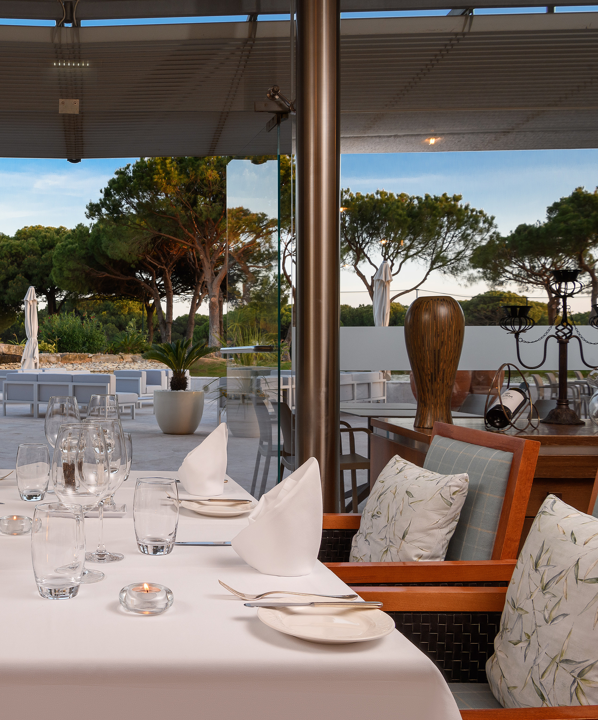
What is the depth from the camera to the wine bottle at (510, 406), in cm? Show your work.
Edges: (525, 382), (490, 426)
Real size parallel to the image plane ≈ 18.5 cm
Size in pixels = √((525 − 490)² + (426 − 382)²) = 56 px
Focal length ≈ 620 px
Depth = focal length × real size ÷ size in pixels = 620 × 18.5 ÷ 56 = 204.8 cm
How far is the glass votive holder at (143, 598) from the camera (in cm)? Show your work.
Edges: (119, 598), (173, 598)
Real size parallel to the image plane ≈ 6.5 cm
Size in pixels = 173 − 119 = 54 px
Depth = focal length × real size ÷ size in pixels = 620 × 6.5 ÷ 54 = 74.6 cm
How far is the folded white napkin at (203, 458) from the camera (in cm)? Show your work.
Edges: (220, 423), (217, 495)
Real size parallel to the image plane ≈ 16.1 cm
Size in pixels = √((220 − 217)² + (495 − 423)²) = 72 px
Depth = focal length × real size ÷ size in pixels = 620 × 16.1 ÷ 72 = 138.6 cm
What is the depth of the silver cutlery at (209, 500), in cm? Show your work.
Edges: (166, 496), (251, 502)
Real size parallel to the image plane ≈ 17.6 cm
Size in pixels = √((251 − 166)² + (502 − 496)²) = 85 px
Depth = focal length × real size ÷ size in pixels = 620 × 17.6 ÷ 85 = 128.4 cm
